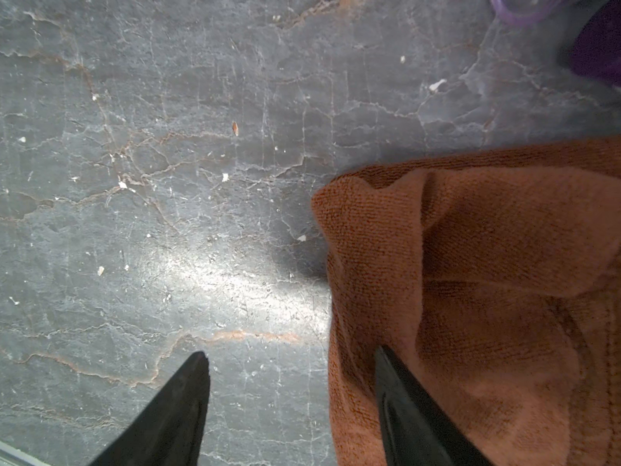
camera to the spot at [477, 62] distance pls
126mm
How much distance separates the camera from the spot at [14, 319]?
167mm
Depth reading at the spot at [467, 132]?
131mm
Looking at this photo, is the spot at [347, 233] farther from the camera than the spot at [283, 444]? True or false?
false
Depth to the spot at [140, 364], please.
165mm
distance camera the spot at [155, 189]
145mm
